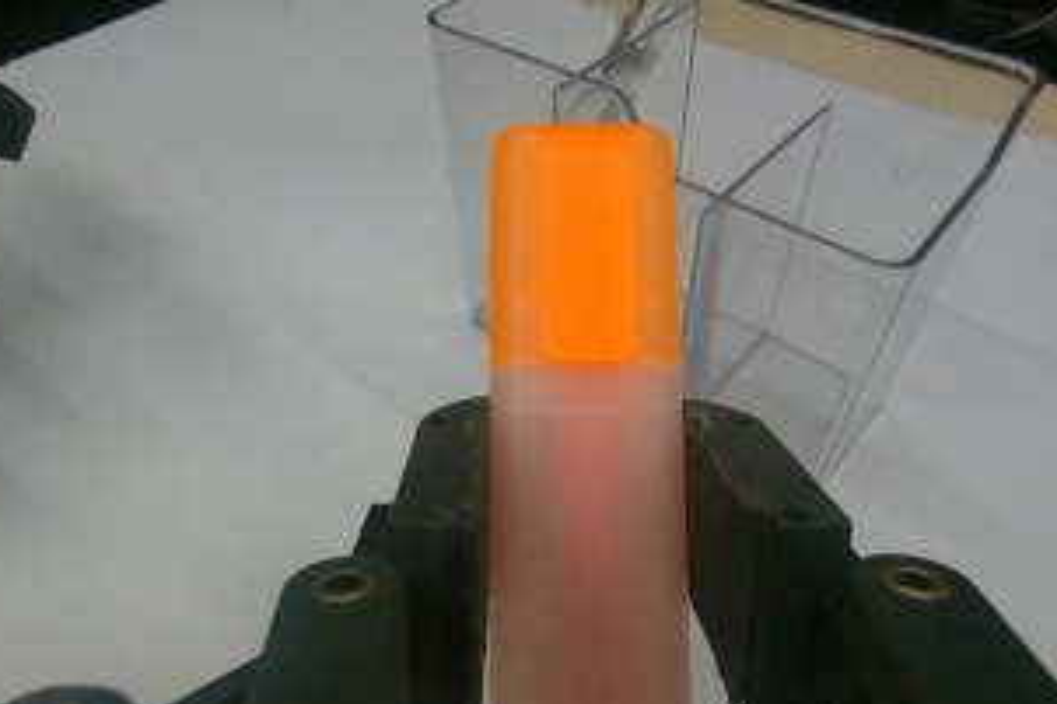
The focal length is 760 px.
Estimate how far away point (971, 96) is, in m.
0.169
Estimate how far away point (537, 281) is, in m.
0.094
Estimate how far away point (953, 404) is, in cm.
23.1
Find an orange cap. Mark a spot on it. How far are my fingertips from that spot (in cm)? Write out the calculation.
Where the fingertips would meet: at (580, 463), depth ≈ 11.2 cm
Orange cap: at (586, 246), depth ≈ 9.4 cm
Forward = object depth − fingertip depth = 9.4 − 11.2 = -1.8 cm
Right of the fingertips ≈ -0.1 cm
Down from the fingertips ≈ -2.8 cm
Straight-line distance = √(forward² + right² + down²) = √((-1.8)² + (-0.1)² + (-2.8)²) = 3.3 cm
